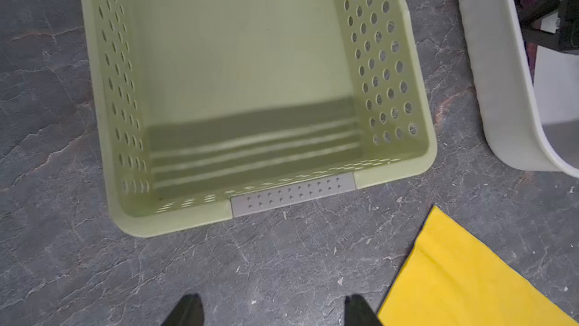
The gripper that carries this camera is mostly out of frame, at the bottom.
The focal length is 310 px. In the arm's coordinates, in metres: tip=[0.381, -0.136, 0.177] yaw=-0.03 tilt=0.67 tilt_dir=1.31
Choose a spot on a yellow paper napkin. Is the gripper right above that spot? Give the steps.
Yellow paper napkin: pixel (481, 325)
Spot straight below the gripper: (233, 244)
Gap right in the image ≈ 0.228 m
Gap up in the image ≈ -0.074 m
Image right, in the arm's axes = (cos(yaw), sin(yaw)) = (cos(-0.03), sin(-0.03)) = (1.000, -0.030)
Image up, in the arm's axes = (-sin(yaw), cos(yaw)) = (0.030, 1.000)
Move = gap right × image right + gap up × image up = 0.228 × (1.000, -0.030) + (-0.074) × (0.030, 1.000) = (0.226, -0.081) m
Target = tip + move = (0.381, -0.136) + (0.226, -0.081) = (0.607, -0.217) m
Length of the move = √(0.226² + (-0.081)²) = 0.240 m
Lined up (within 0.02 m)? 0.240 ≥ 0.02, so no
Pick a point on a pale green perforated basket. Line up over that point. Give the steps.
Pale green perforated basket: pixel (235, 17)
Spot straight below the gripper: (233, 244)
Gap right in the image ≈ -0.003 m
Gap up in the image ≈ 0.188 m
Image right, in the arm's axes = (cos(yaw), sin(yaw)) = (cos(-0.03), sin(-0.03)) = (1.000, -0.030)
Image up, in the arm's axes = (-sin(yaw), cos(yaw)) = (0.030, 1.000)
Move = gap right × image right + gap up × image up = -0.003 × (1.000, -0.030) + 0.188 × (0.030, 1.000) = (0.003, 0.188) m
Target = tip + move = (0.381, -0.136) + (0.003, 0.188) = (0.384, 0.052) m
Length of the move = √(0.003² + 0.188²) = 0.188 m
Lined up before moving (within 0.02 m)? 0.188 ≥ 0.02, so no
